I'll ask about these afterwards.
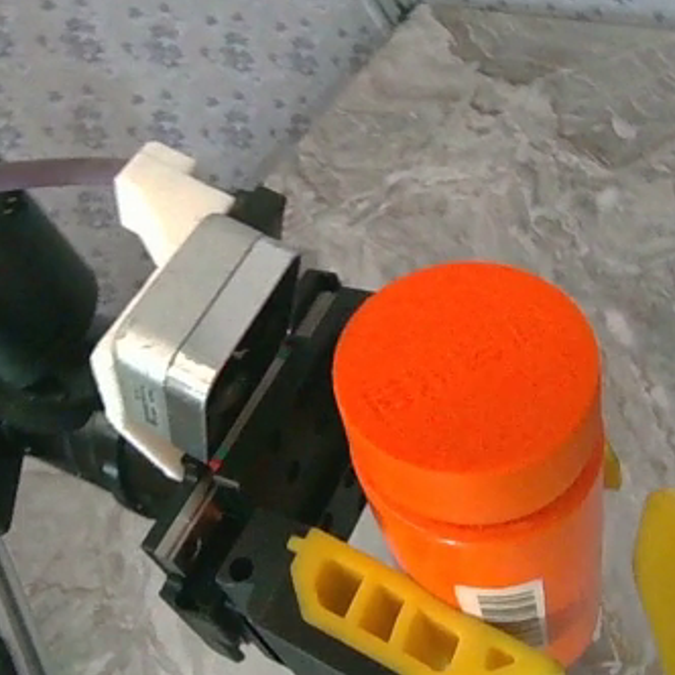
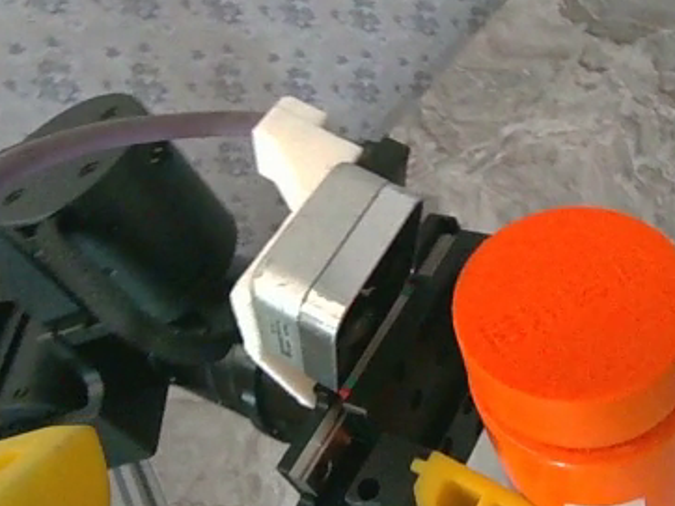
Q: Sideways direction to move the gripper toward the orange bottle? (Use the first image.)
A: Right.
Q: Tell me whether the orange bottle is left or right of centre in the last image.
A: Right.
